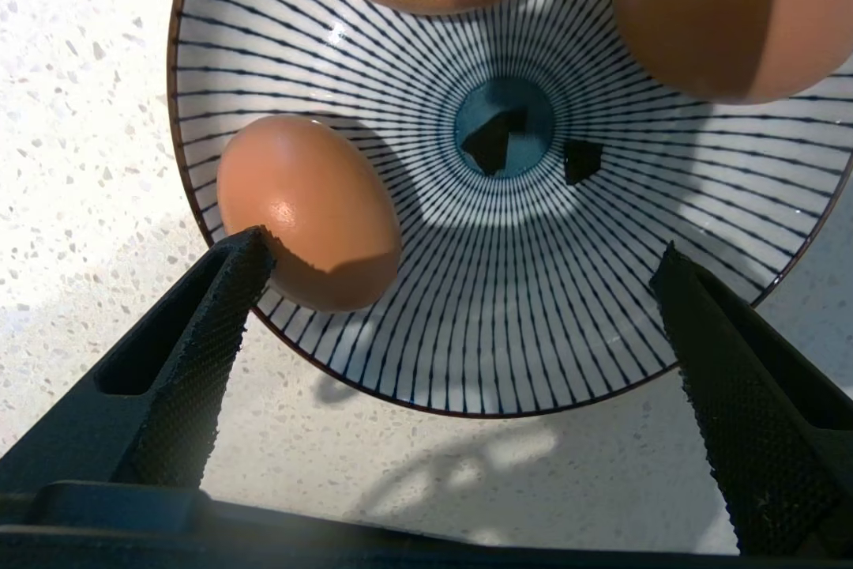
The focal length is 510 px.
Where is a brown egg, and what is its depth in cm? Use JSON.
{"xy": [299, 184], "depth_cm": 12.5}
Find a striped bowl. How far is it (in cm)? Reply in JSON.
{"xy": [513, 326], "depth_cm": 18.1}
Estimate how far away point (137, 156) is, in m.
0.163
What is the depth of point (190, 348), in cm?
8.6
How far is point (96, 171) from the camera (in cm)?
16.5
